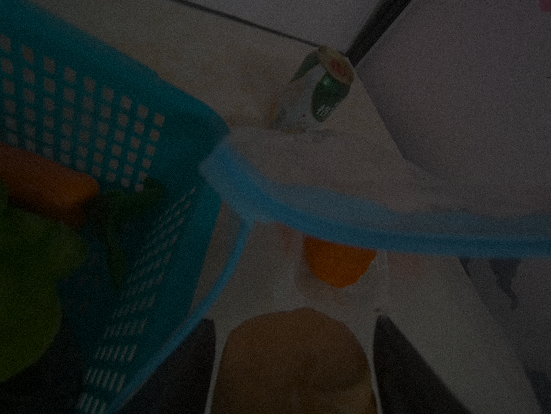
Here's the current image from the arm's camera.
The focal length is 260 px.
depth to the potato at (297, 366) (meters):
0.085
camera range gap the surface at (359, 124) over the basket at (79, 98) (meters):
0.318
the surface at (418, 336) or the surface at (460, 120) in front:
surface at (418, 336)
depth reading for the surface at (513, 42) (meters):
0.402
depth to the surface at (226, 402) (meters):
0.083
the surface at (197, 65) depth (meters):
0.335
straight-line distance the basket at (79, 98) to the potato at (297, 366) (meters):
0.193
